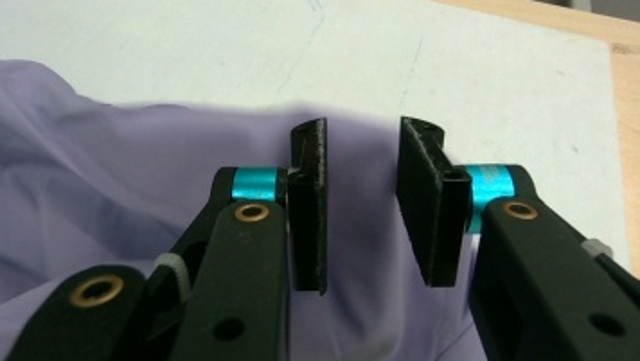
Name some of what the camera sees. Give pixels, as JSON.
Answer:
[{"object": "cloth", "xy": [69, 166]}]

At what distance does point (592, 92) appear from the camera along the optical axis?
9.33 inches

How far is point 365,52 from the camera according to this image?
257 mm

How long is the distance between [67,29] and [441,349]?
30.3 cm

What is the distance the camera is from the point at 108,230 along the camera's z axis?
16.7cm

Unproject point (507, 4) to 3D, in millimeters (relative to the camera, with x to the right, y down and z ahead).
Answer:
(155, -146, 314)

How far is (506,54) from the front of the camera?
257mm

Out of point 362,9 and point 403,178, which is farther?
point 362,9

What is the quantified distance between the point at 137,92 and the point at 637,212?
0.282 m

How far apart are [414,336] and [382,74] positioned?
0.548 feet

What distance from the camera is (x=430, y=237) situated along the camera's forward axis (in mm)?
86

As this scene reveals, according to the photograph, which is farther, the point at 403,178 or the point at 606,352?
the point at 403,178

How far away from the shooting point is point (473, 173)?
0.281 feet

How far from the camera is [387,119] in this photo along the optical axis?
22.4cm

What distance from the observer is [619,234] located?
0.183 metres

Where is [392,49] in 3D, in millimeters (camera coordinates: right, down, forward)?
(49, -88, 259)

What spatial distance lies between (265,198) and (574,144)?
0.668 feet

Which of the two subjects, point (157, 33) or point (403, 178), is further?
point (157, 33)
